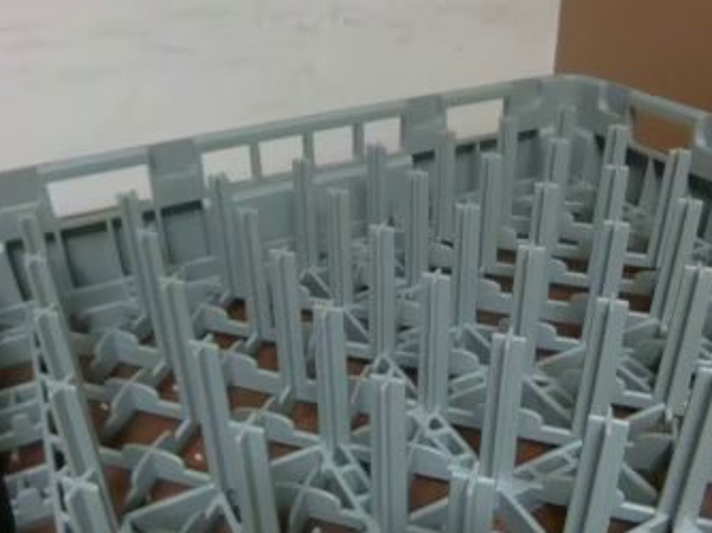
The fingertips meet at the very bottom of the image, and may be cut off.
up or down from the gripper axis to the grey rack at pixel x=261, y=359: down
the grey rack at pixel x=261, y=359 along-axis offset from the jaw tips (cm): 27.1
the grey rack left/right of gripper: left
